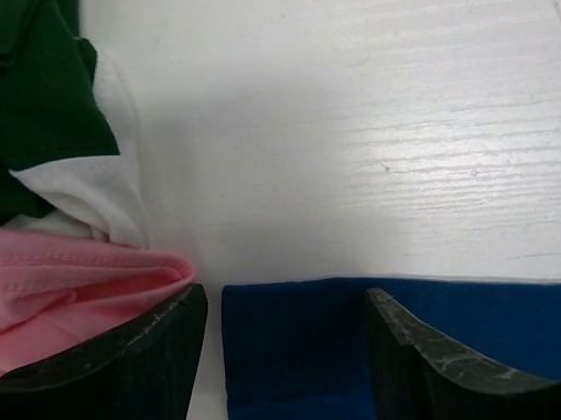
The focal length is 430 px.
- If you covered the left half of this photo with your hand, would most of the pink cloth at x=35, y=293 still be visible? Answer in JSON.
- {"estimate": "no"}
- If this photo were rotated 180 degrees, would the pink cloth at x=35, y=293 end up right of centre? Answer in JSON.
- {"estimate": "yes"}
